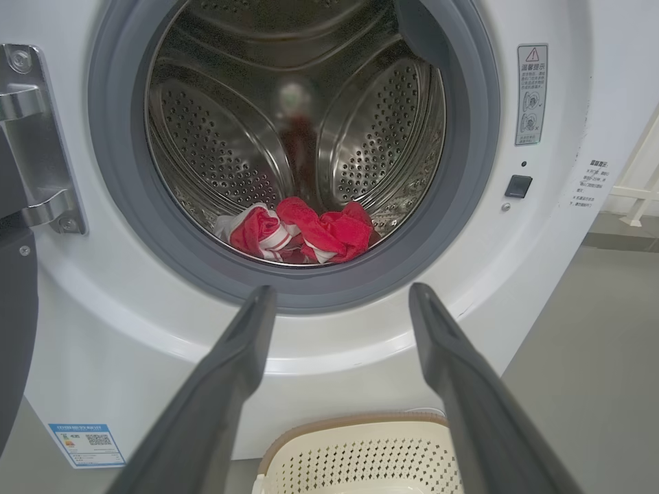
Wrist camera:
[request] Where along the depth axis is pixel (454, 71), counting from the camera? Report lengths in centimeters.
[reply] 26.0 centimeters.
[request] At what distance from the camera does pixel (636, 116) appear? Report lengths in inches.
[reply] 10.7 inches.
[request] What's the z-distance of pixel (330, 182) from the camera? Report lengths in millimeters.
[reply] 675 millimeters.
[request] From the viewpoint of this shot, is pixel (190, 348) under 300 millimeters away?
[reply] No.
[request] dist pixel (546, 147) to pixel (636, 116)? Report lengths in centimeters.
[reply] 7.6 centimeters.
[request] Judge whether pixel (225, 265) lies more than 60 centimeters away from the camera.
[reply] No.
